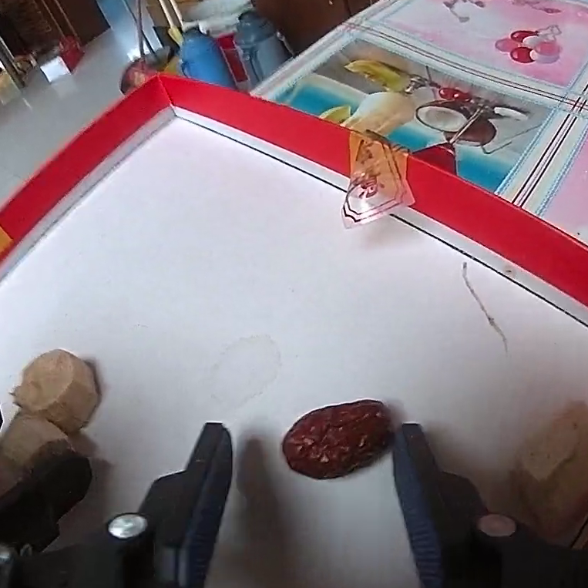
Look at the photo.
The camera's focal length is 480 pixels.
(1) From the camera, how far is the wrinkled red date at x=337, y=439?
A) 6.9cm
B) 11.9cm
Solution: B) 11.9cm
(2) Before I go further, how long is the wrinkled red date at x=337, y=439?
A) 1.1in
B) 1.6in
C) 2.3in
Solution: A) 1.1in
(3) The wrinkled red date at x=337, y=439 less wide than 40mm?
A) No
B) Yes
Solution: B) Yes
